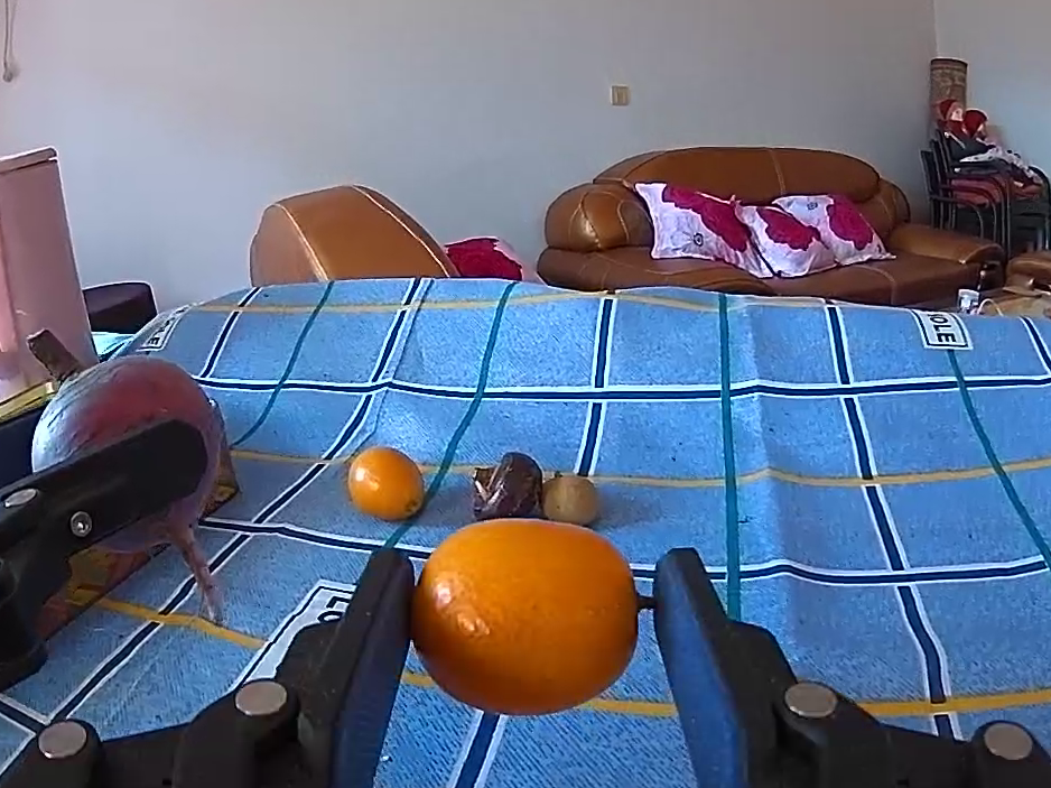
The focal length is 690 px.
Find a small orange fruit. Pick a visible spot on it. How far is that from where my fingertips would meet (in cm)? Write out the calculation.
Where the fingertips would meet: at (534, 578), depth ≈ 12.9 cm
Small orange fruit: at (387, 484), depth ≈ 32.8 cm
Forward = object depth - fingertip depth = 32.8 - 12.9 = 19.9 cm
Right of the fingertips ≈ -7.0 cm
Down from the fingertips ≈ 1.0 cm
Straight-line distance = √(forward² + right² + down²) = √(19.9² + (-7.0)² + 1.0²) = 21.1 cm
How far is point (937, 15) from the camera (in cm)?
350.1
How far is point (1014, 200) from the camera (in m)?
2.967
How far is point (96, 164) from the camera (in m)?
2.099
